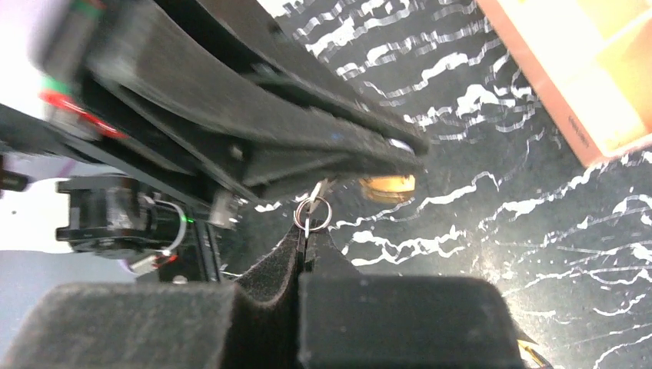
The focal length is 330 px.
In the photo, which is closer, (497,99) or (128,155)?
(128,155)

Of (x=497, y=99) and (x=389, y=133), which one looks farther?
(x=497, y=99)

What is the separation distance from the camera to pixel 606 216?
0.996ft

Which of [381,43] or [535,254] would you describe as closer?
[535,254]

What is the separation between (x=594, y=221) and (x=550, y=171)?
0.06 metres

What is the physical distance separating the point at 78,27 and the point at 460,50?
38.7cm

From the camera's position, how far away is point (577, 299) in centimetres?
29.8

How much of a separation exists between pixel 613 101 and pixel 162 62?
398 mm

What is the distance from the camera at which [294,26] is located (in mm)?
462

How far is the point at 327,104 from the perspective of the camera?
0.405 ft

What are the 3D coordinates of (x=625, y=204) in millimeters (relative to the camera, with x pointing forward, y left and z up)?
(301, -273, -15)

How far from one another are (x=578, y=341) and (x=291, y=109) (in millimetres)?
336

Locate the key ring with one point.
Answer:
(313, 214)

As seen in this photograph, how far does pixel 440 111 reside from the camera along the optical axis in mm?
373

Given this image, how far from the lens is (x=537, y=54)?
1.027 feet

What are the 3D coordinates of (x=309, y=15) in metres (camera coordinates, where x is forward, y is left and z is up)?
(0.458, 0.024, 0.237)

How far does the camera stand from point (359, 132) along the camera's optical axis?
0.418 ft

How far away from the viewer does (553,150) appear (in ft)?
1.08
